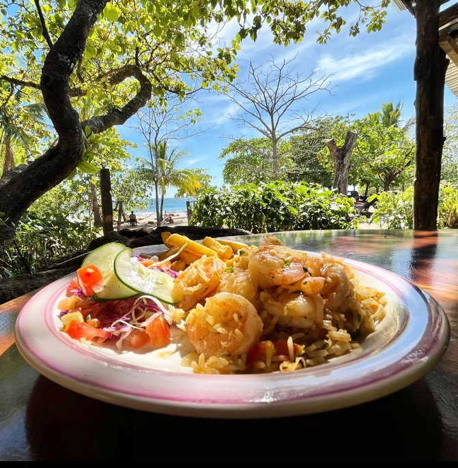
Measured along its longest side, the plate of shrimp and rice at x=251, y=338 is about twenty-five centimetres.
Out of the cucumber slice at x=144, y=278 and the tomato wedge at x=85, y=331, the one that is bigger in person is the cucumber slice.
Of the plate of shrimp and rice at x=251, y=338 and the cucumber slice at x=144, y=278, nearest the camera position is the plate of shrimp and rice.
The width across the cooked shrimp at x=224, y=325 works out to five centimetres.
